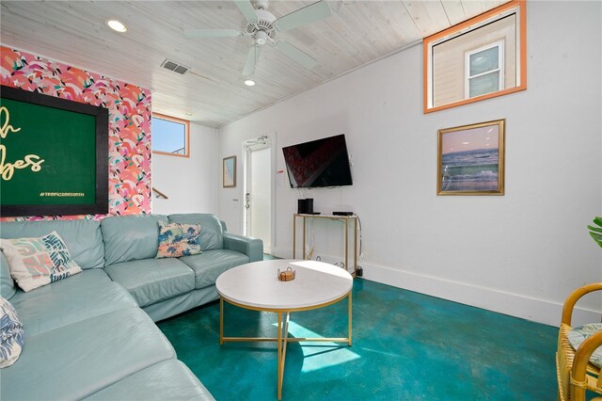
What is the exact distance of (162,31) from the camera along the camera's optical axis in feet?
7.92

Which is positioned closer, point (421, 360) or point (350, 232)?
point (421, 360)

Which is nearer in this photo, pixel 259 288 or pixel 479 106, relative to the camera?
pixel 259 288

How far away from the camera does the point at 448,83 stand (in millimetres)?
2529

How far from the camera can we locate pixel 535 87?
2014mm

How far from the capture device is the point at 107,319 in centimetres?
120

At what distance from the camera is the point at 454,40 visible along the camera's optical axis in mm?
2459

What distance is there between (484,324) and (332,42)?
301 cm

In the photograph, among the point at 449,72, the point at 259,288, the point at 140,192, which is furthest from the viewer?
the point at 140,192

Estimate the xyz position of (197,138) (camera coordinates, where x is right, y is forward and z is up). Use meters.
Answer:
(-2.27, 5.26, 1.34)

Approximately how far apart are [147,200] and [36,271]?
2.25 metres

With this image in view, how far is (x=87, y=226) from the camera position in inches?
85.4

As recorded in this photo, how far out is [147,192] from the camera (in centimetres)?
370

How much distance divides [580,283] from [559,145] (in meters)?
1.09

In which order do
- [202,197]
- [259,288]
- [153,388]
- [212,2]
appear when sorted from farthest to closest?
[202,197]
[212,2]
[259,288]
[153,388]

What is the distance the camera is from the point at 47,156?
110 inches

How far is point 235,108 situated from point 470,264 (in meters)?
4.23

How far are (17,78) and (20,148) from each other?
2.60 feet

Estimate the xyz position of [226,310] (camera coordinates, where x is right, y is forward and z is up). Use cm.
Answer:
(-69, 223, -101)

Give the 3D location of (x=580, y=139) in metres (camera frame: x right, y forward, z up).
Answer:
(2.16, 1.86, 0.47)

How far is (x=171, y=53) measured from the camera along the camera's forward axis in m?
2.78

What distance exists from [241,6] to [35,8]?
78.5 inches

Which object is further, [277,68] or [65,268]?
[277,68]
